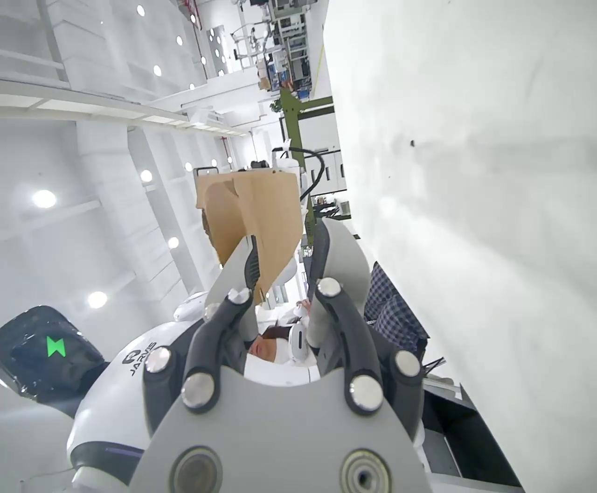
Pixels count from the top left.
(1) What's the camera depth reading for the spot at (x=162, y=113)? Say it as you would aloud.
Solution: Four hundred twenty-seven centimetres.
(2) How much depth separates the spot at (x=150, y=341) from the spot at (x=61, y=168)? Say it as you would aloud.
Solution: Two hundred eighty-four centimetres.
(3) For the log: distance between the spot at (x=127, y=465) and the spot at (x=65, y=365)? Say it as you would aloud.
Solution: Twenty-seven centimetres.
